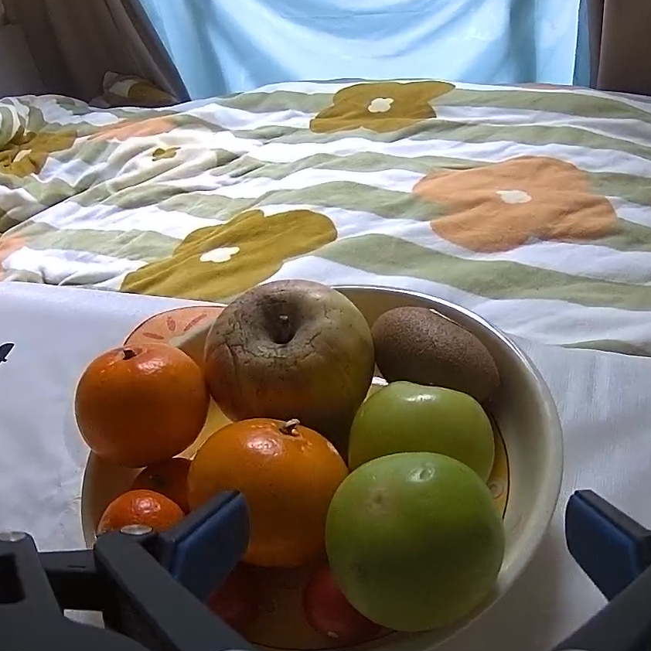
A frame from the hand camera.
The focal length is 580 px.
Operator: Before I do anything, I need to know how wide the large green round fruit located at (414, 526) is.
Options: 3 centimeters | 5 centimeters | 1 centimeter
Robot: 5 centimeters
Operator: Guess how far the mandarin located at (285, 471) is from the lens.
Options: 31 centimeters | 19 centimeters
Robot: 19 centimeters
Operator: From this vantage point, how far off is the kiwi?
Options: 111 centimeters | 24 centimeters | 239 centimeters | 52 centimeters
Robot: 24 centimeters
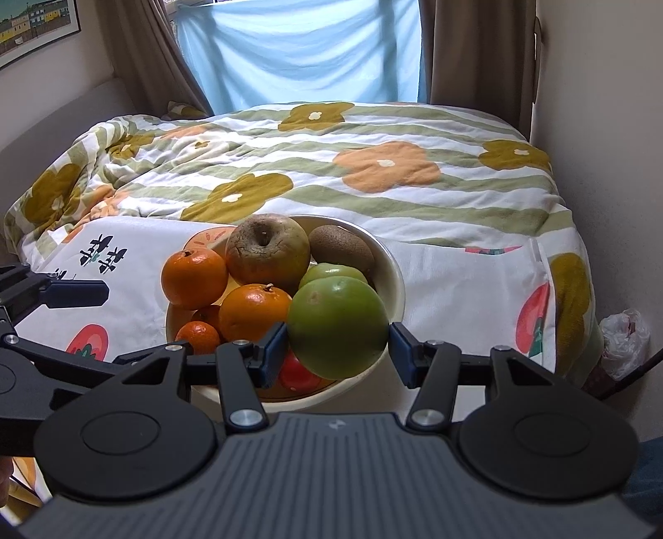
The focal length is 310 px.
Operator: Guess how far the kiwi is from the lens.
Options: 38 centimeters | 26 centimeters | 56 centimeters | 82 centimeters
Robot: 26 centimeters
Operator: From this vantage point, how far off is the bowl?
Options: 25 centimeters | 52 centimeters
Robot: 25 centimeters
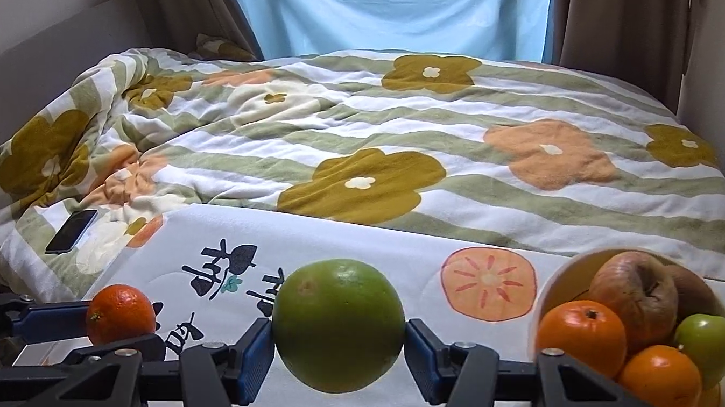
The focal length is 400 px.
Operator: Guess how far the brownish apple located at (633, 283) is from the lens.
Options: 20 centimeters | 44 centimeters
Robot: 20 centimeters
Operator: From this vantage point, how far off is the large green round fruit located at (337, 312)?
Options: 6 centimeters | 12 centimeters
Robot: 12 centimeters
